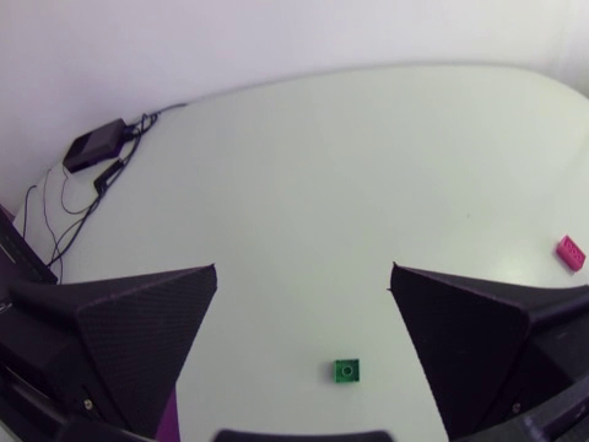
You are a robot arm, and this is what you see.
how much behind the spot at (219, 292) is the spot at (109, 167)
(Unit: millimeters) 213 mm
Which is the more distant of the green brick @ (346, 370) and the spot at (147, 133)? the spot at (147, 133)
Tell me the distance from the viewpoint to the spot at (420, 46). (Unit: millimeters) 584 mm
